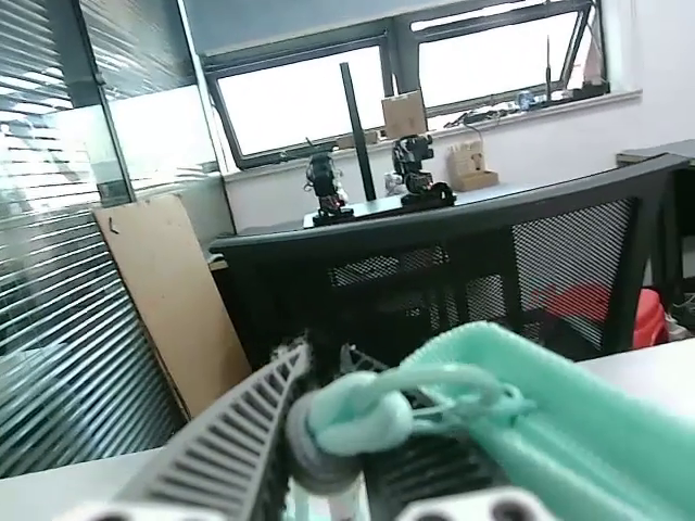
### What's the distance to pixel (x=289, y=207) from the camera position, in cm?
211.3 cm

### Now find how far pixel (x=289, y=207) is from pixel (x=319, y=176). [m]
0.984 m

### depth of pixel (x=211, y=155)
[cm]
198.2 cm

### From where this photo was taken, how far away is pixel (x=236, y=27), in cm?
207.9 cm

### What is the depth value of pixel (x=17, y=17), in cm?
88.6 cm

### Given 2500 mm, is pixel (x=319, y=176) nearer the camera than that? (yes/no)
yes

